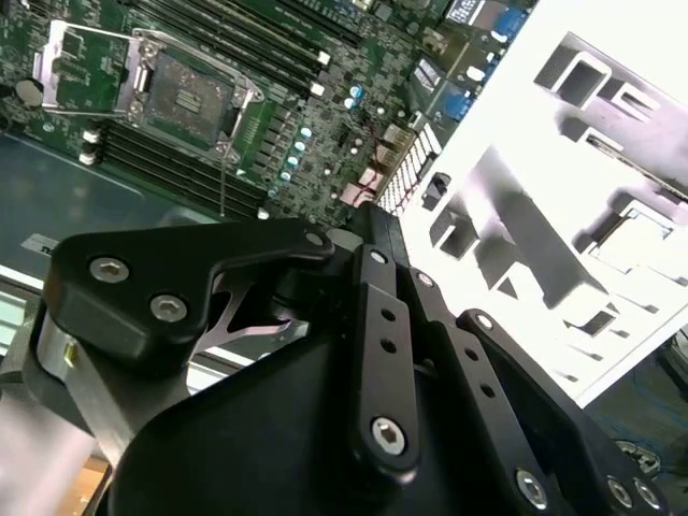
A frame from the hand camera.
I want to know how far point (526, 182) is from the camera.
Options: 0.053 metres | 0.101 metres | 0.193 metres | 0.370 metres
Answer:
0.370 metres
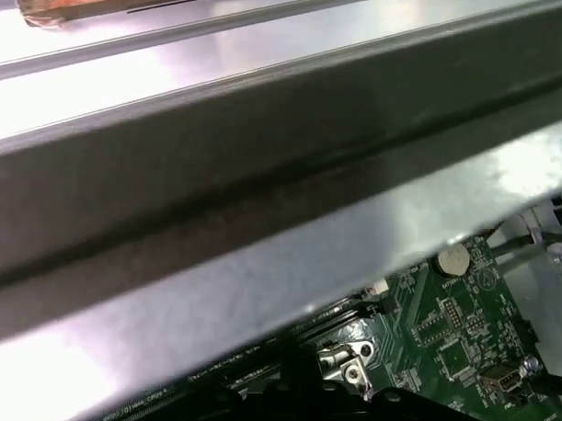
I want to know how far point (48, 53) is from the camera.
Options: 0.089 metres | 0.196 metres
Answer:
0.196 metres
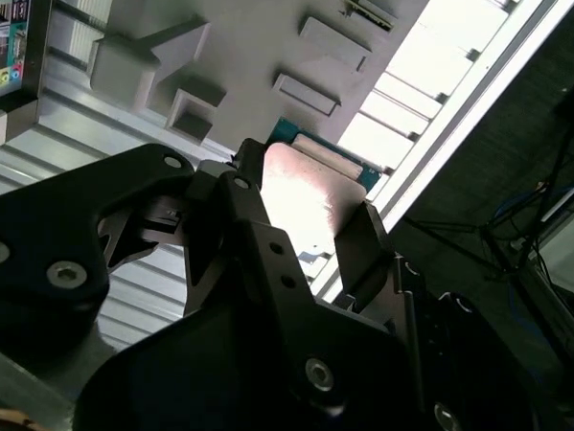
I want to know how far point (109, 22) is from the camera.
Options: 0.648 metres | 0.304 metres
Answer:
0.304 metres
